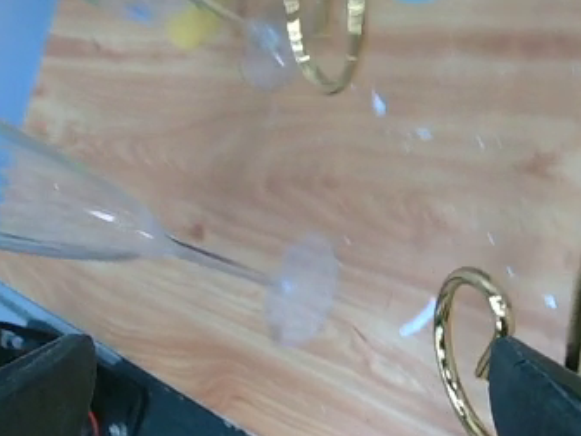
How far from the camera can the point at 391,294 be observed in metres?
0.384

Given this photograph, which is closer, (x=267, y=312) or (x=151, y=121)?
(x=267, y=312)

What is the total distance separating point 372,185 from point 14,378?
31.5 cm

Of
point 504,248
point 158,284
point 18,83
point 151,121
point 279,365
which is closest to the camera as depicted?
point 504,248

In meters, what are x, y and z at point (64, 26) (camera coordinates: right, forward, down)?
(-0.236, 0.731, -0.200)

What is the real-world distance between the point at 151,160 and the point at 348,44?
8.22 inches

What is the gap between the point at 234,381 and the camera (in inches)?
17.83

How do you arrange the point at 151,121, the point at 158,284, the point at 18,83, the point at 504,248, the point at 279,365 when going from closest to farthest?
1. the point at 504,248
2. the point at 279,365
3. the point at 158,284
4. the point at 151,121
5. the point at 18,83

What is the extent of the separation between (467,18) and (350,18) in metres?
0.091

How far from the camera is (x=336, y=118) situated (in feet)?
1.457

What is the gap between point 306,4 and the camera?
0.486 m

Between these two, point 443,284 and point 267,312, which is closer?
point 443,284

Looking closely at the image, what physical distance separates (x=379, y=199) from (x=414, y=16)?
0.116 metres

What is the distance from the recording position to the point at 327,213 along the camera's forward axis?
43.1 cm

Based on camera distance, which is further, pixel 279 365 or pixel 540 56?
pixel 279 365

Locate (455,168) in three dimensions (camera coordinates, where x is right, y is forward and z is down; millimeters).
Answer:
(92, 375, -27)

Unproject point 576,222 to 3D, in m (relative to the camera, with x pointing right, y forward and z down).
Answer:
(0.140, 0.322, 0.002)

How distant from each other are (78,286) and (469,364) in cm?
38.9

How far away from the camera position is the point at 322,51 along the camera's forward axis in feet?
1.531

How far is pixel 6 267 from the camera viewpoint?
2.326 ft

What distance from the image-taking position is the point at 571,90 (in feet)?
1.114

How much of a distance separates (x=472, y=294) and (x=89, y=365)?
247mm

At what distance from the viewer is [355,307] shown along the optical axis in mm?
399
